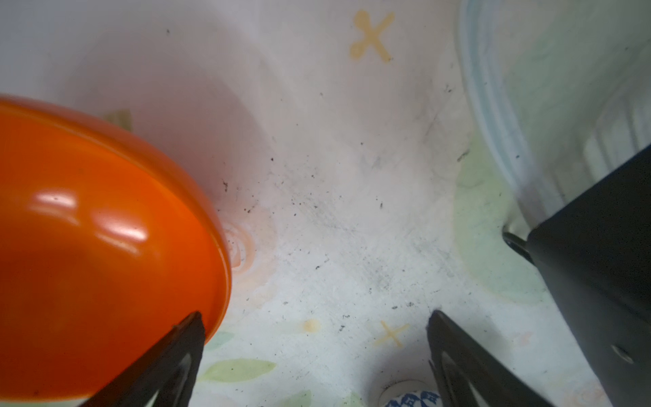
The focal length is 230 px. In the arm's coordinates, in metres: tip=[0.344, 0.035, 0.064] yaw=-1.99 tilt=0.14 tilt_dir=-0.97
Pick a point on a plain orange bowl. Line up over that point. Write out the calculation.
Plain orange bowl: pixel (114, 252)
Spot straight below the gripper: (308, 251)
Error right in the picture ≈ -0.110 m
Error up in the picture ≈ 0.008 m
Picture right, in the arm's axes = (cos(yaw), sin(yaw)) = (cos(-1.99), sin(-1.99)) = (-0.407, -0.913)
Picture up, in the arm's axes = (-sin(yaw), cos(yaw)) = (0.913, -0.407)
Move = error right · picture right + error up · picture up = -0.110 · (-0.407, -0.913) + 0.008 · (0.913, -0.407) = (0.052, 0.097) m
New position = tip + move = (0.344, 0.035) + (0.052, 0.097) = (0.396, 0.132) m
Distance to move = √(0.052² + 0.097²) = 0.110 m
Lined up before moving (within 0.02 m)? 0.110 ≥ 0.02, so no
